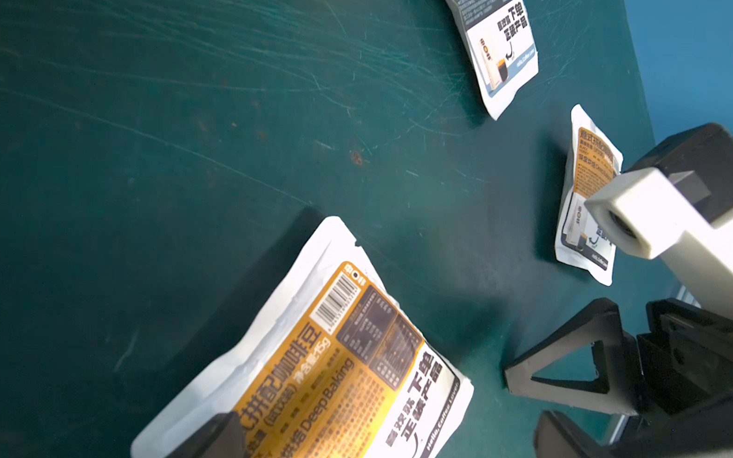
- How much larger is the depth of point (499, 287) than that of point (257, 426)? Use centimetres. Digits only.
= 8.5
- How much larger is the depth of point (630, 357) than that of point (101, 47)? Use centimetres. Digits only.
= 6.8
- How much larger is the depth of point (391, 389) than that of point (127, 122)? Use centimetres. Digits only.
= 2.8
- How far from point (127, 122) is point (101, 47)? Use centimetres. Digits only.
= 2.2
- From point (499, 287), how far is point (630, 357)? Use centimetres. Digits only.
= 8.2
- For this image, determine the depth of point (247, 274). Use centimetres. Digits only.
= 11.9
